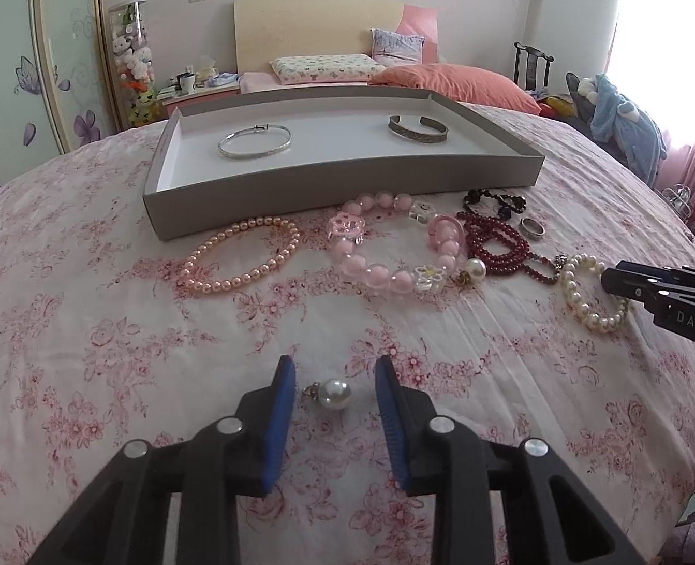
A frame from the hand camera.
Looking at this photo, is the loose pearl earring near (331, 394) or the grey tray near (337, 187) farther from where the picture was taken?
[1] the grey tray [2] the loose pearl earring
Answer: [1]
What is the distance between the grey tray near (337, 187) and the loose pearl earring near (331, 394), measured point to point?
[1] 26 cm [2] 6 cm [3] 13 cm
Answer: [3]
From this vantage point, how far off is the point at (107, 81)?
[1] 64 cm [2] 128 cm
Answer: [2]
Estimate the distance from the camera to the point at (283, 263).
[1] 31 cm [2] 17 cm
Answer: [2]
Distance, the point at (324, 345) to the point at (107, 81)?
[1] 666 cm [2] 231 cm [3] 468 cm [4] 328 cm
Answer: [2]
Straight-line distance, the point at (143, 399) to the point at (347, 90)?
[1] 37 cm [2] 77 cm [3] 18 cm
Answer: [1]
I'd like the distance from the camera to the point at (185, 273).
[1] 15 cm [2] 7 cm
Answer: [1]
